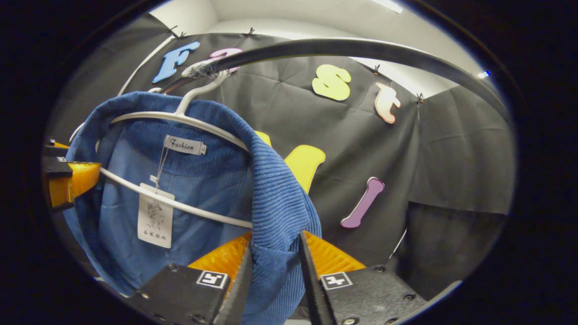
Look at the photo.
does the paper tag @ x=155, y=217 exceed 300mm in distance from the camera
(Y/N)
N
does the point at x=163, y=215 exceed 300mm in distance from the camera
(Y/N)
N
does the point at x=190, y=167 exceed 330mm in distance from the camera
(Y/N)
N
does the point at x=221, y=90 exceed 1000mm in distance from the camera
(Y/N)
N
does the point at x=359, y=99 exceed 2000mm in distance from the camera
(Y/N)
N
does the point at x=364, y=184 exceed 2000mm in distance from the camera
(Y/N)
N
